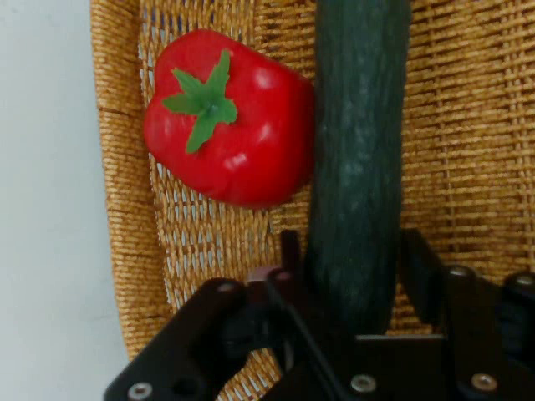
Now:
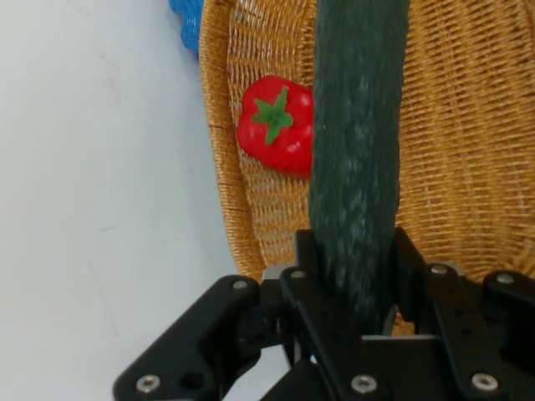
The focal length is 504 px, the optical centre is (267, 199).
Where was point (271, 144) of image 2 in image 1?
[196, 153]
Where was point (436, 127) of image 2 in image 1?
[484, 144]
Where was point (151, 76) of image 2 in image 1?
[46, 25]
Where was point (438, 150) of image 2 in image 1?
[484, 185]
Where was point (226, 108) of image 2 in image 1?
[131, 80]
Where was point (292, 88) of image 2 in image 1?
[239, 56]
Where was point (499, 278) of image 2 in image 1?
on the gripper
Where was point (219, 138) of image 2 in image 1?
[114, 131]
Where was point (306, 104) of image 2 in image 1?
[263, 85]
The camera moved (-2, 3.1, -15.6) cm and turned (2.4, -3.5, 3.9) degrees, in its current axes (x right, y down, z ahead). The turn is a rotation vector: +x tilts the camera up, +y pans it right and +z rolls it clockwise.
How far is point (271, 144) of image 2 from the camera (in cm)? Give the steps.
Match in image 1: (196, 153)
Lens distortion: small
Without the rotation = (196, 153) rotated by (-2.4, 3.5, -3.9) degrees = (225, 178)
Parallax in x = 225 - 271 = -46 px
Pixels from centre = 225 - 267 = -42 px
Depth = (focal length * move right - pixels from centre * move ahead) / parallax = (504 * (-2) - (-42) * (-15.6)) / (-46) = (-1008 - 655.2) / (-46) = -1663.2 / (-46) = 36.2 cm
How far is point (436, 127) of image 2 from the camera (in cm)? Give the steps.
Match in image 1: (484, 144)
Lens distortion: small
Without the rotation = (484, 144) rotated by (-2.4, 3.5, -3.9) degrees = (517, 148)
Parallax in x = 517 - 436 = 81 px
Pixels from centre = 517 - 267 = 250 px
Depth = (focal length * move right - pixels from centre * move ahead) / parallax = (504 * (-2) - 250 * (-15.6)) / 81 = (-1008 - (-3900)) / 81 = 2892 / 81 = 35.7 cm
